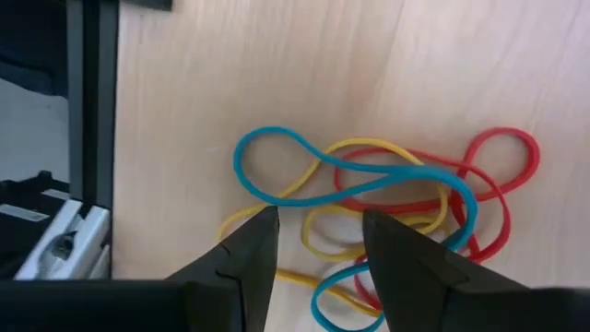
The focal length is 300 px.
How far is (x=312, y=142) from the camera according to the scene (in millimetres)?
99

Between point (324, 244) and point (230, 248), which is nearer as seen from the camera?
point (230, 248)

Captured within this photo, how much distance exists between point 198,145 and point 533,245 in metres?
0.118

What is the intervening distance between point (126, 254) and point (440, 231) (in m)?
0.122

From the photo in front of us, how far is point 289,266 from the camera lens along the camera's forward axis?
0.113 metres

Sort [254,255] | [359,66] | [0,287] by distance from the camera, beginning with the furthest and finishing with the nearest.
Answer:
1. [359,66]
2. [254,255]
3. [0,287]

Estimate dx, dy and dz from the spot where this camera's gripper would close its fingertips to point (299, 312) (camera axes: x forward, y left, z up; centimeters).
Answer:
(0.9, 0.9, -3.9)

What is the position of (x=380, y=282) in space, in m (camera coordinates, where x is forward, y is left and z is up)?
(0.091, -0.026, -0.035)

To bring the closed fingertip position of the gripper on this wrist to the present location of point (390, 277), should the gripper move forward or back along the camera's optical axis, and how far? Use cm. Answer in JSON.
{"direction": "back", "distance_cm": 2.5}

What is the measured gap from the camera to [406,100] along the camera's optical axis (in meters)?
0.092

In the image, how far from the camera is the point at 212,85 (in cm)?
9.9

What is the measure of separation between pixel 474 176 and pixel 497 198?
11mm

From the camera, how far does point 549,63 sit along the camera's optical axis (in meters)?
0.084

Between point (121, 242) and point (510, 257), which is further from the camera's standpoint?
point (121, 242)

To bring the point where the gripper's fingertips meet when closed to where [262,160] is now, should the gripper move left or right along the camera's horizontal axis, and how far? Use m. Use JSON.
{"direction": "left", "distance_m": 0.022}

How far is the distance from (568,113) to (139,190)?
0.474 feet

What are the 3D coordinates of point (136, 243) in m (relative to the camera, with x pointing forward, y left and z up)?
(0.121, 0.065, -0.031)

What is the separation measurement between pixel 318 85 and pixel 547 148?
72mm

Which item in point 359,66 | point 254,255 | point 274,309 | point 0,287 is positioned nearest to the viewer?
point 0,287

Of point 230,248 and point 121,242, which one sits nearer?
point 230,248

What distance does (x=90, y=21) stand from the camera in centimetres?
9.7

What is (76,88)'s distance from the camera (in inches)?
4.14

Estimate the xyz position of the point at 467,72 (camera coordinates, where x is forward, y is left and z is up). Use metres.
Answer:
(0.087, -0.051, 0.028)

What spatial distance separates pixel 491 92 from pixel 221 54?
8.4cm

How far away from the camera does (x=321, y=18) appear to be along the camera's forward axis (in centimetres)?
8.9

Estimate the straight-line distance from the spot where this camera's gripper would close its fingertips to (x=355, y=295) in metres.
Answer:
0.032

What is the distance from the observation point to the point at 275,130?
99 mm
